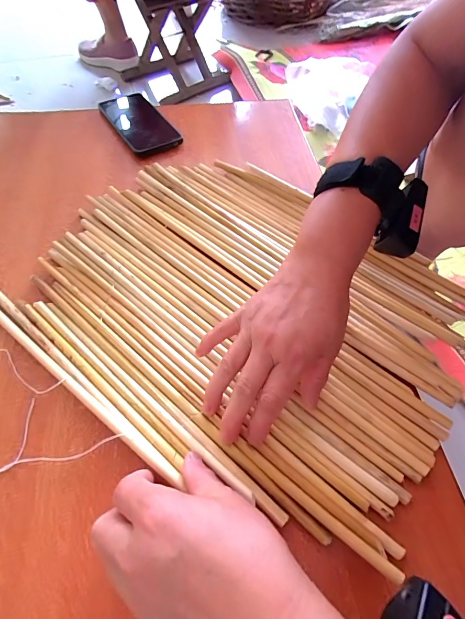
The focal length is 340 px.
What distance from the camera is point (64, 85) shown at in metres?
1.007

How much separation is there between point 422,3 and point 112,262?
188.7 cm

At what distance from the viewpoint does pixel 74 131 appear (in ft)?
1.680

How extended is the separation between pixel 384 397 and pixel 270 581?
0.600 feet

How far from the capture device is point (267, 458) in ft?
0.911

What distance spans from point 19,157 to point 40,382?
362mm

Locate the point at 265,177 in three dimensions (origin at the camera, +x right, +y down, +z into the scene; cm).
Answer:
(4.4, -17.3, 42.9)

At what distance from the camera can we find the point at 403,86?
0.266m

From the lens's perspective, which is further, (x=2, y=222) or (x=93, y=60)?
(x=93, y=60)

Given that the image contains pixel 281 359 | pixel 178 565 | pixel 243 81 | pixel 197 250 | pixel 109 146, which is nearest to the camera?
pixel 178 565

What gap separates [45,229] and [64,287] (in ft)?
0.341

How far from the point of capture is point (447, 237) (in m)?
0.391

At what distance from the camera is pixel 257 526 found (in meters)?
0.196

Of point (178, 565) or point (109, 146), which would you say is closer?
point (178, 565)

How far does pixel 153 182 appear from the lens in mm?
435

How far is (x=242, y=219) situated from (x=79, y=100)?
0.972 m

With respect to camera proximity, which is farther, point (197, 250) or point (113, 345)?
point (197, 250)

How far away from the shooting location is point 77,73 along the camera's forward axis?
1.055m

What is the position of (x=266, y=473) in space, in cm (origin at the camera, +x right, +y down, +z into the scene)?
(2.7, 12.7, 27.2)

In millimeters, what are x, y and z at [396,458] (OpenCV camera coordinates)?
(133, 119, 279)

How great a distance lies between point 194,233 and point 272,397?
0.223 metres

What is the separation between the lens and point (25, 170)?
47.0 centimetres

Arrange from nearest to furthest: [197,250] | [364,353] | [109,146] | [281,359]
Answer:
[281,359] → [364,353] → [197,250] → [109,146]
